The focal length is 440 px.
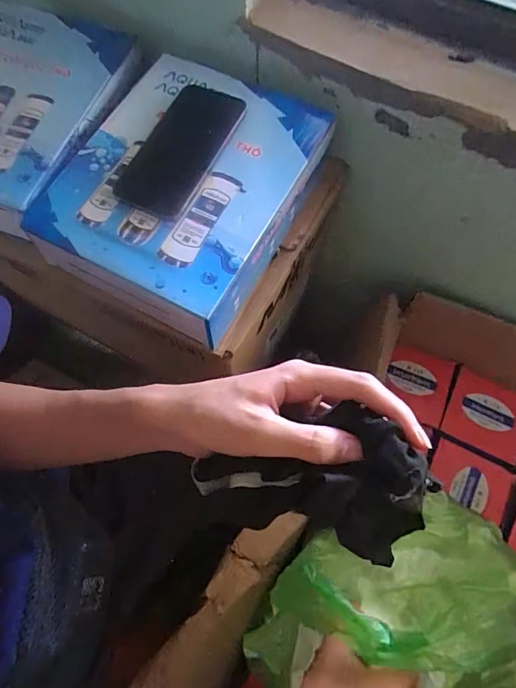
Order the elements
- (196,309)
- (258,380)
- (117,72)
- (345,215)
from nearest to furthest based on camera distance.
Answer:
(258,380)
(196,309)
(117,72)
(345,215)

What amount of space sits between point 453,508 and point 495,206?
36.2 cm

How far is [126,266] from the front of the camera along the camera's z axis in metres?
0.395

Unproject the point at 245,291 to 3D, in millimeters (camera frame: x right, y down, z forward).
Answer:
(-14, -55, 446)

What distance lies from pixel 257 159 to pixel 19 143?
0.852 ft

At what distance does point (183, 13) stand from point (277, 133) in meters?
0.376

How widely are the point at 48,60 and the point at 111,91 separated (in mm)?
89

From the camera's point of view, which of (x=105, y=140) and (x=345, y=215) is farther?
(x=345, y=215)

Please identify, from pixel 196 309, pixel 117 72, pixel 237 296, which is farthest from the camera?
pixel 117 72

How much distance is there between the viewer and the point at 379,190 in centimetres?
53.6

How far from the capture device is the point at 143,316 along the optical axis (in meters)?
0.466

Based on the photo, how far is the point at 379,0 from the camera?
454 millimetres

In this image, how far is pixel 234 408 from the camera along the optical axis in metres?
0.249

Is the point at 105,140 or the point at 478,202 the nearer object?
the point at 105,140

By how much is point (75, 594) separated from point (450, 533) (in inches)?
16.46

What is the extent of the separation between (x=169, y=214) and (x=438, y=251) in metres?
0.365

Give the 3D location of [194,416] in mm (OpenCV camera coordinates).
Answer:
(-37, 42, 253)

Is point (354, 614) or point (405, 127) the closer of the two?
point (354, 614)

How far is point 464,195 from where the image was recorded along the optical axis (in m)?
0.495

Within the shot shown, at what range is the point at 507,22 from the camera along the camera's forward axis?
1.348ft

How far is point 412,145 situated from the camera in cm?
47.5

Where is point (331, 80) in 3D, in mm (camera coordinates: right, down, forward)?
(77, -282, 464)

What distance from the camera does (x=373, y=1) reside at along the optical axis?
18.12 inches
